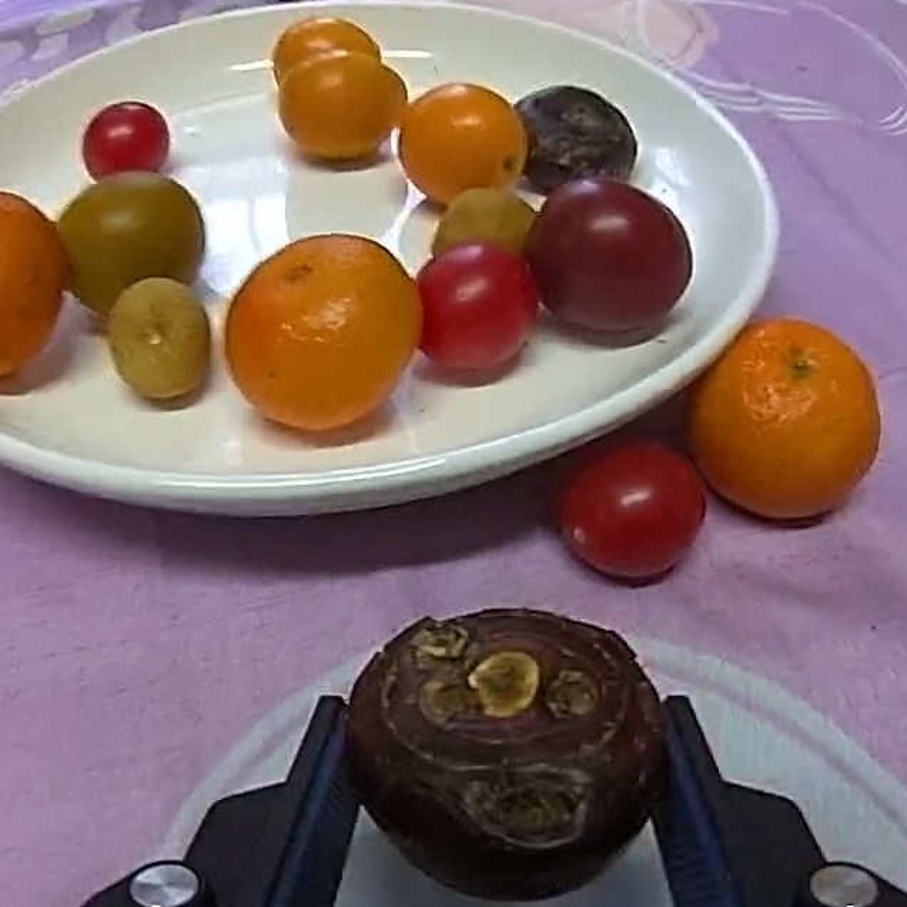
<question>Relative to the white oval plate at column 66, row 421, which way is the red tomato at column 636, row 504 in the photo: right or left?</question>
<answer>right</answer>
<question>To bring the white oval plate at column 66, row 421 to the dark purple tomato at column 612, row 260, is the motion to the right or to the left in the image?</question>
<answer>right</answer>
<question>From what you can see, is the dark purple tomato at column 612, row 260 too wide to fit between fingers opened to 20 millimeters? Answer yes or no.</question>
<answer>Yes.</answer>
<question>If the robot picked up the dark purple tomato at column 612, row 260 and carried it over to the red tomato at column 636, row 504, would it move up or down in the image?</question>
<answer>down</answer>
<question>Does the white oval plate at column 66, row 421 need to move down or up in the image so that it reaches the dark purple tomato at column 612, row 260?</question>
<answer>up</answer>
